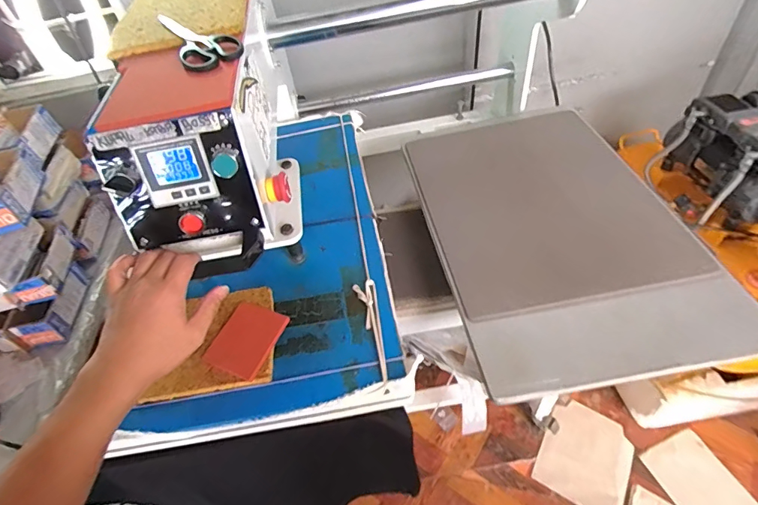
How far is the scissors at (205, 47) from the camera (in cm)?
52.4
